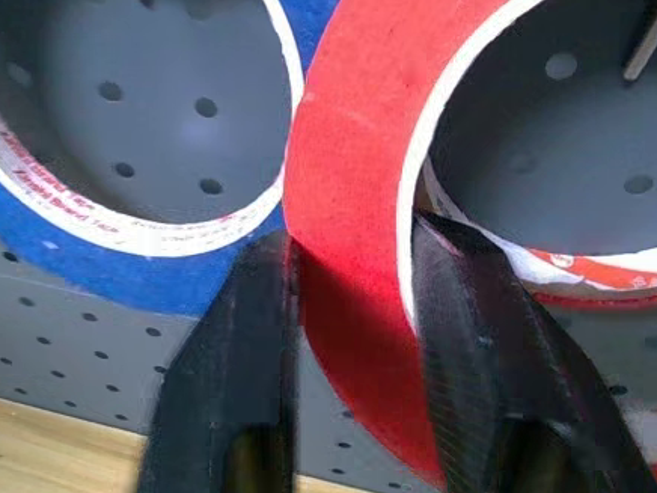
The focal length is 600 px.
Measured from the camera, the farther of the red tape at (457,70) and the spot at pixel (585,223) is the spot at pixel (585,223).
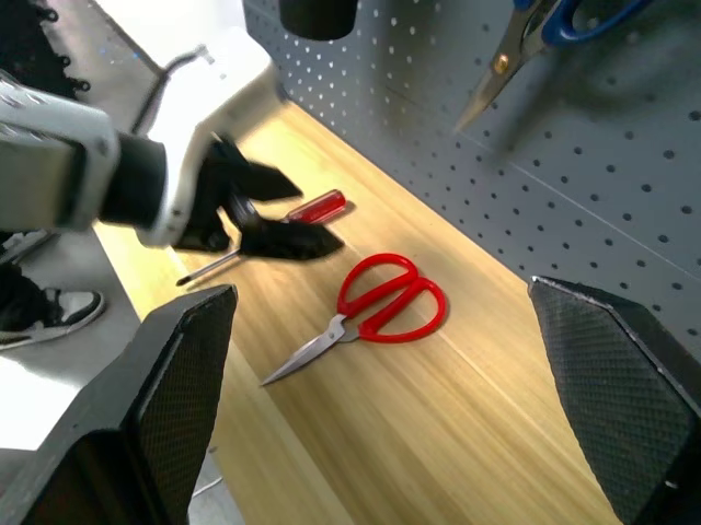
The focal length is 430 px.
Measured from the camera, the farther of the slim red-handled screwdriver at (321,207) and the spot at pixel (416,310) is the slim red-handled screwdriver at (321,207).
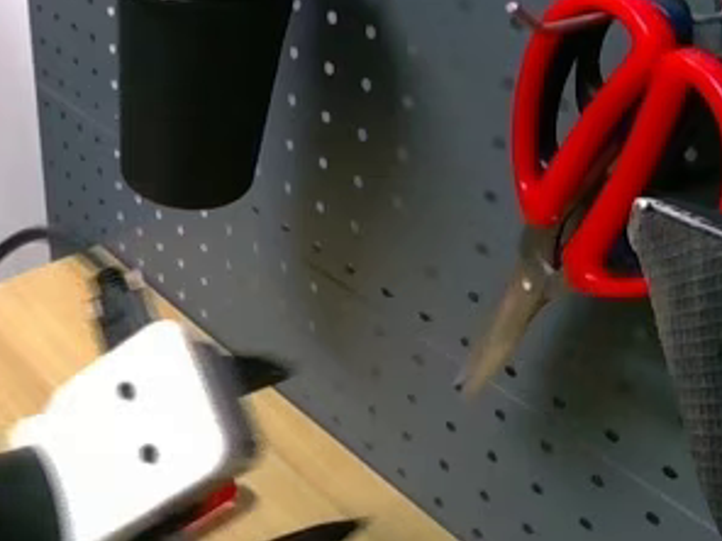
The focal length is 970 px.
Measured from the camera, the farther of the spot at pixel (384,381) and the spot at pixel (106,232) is the spot at pixel (106,232).
